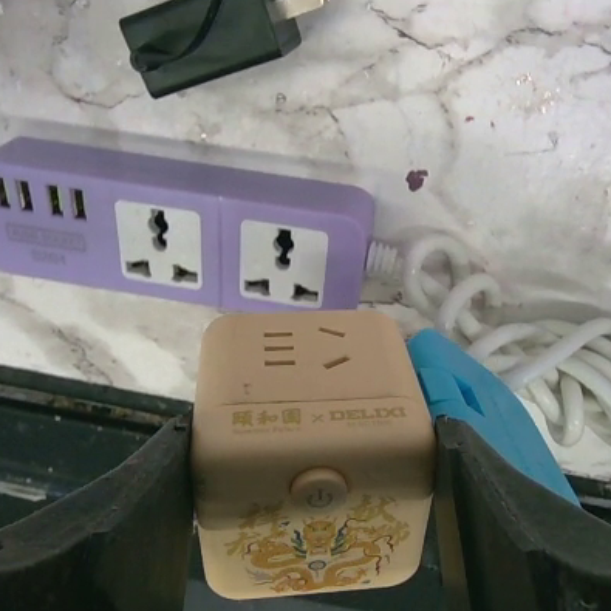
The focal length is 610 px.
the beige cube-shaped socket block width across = 53 millimetres
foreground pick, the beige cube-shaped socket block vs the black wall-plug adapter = the beige cube-shaped socket block
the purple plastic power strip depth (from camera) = 232 millimetres
